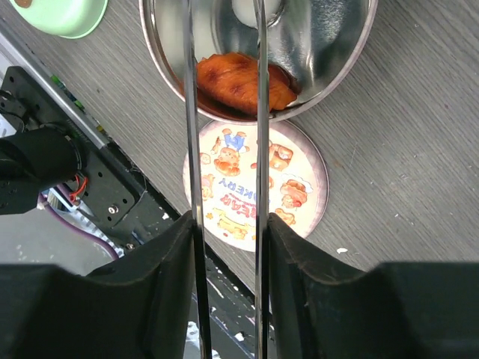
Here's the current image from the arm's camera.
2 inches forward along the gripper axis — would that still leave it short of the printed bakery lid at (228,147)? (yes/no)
Yes.
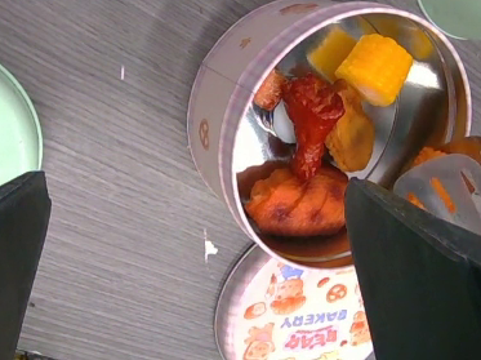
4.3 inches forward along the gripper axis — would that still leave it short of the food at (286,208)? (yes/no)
No.
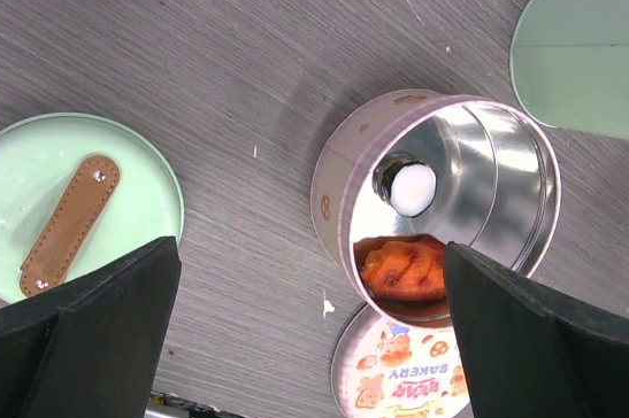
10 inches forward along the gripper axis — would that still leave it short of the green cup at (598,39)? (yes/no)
No.
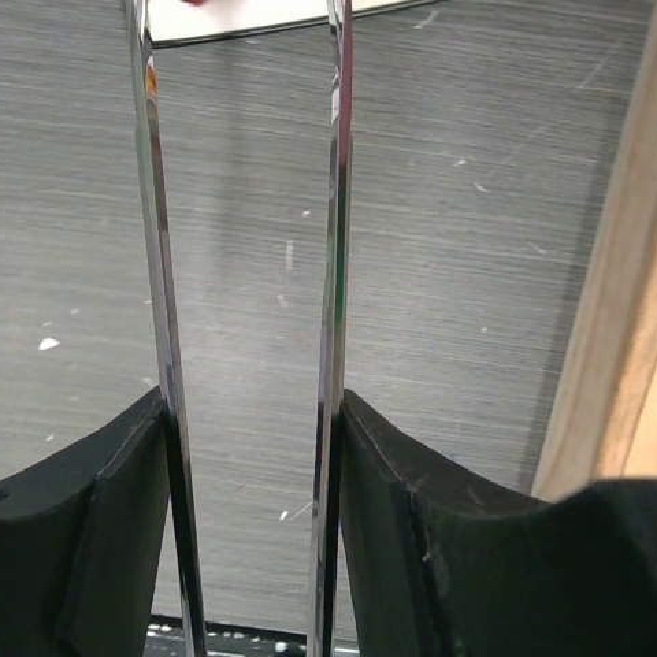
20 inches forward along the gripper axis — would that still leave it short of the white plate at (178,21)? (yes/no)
No.
